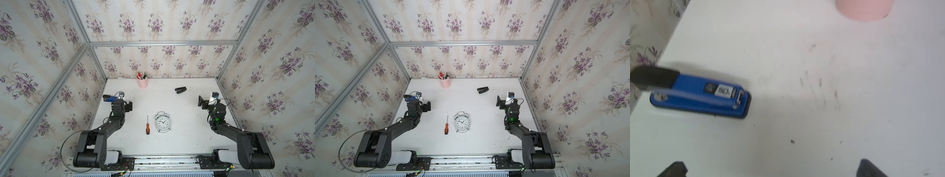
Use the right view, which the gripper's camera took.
1. What's the end-to-end length of the blue stapler located at (698, 93)? Tell me briefly.
Probably 6.1 inches.
